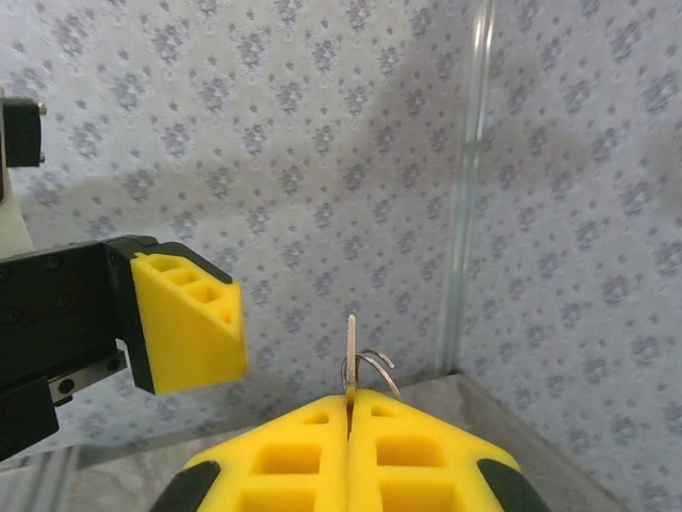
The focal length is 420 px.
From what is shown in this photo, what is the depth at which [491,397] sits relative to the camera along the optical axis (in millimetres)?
830

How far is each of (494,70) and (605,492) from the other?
0.71 m

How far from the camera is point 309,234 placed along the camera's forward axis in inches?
29.07

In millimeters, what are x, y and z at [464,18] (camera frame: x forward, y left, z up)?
(740, -218, 427)

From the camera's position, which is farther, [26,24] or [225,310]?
[26,24]

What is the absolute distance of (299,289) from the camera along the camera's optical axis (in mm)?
762

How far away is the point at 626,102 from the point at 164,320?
2.079 ft

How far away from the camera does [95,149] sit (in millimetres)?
576

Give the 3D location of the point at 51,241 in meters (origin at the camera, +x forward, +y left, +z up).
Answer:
(0.585, 0.413, 0.021)

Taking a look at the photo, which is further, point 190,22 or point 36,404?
point 190,22

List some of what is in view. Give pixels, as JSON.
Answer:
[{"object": "silvery ring", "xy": [370, 368]}]

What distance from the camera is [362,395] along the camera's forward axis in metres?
0.09

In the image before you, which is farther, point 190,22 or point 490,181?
point 490,181

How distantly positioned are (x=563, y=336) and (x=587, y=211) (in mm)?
205

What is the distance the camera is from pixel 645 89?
0.53 meters

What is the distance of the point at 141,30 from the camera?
55.9 centimetres

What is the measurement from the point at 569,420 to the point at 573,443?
35 millimetres

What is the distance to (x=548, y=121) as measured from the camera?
2.157ft
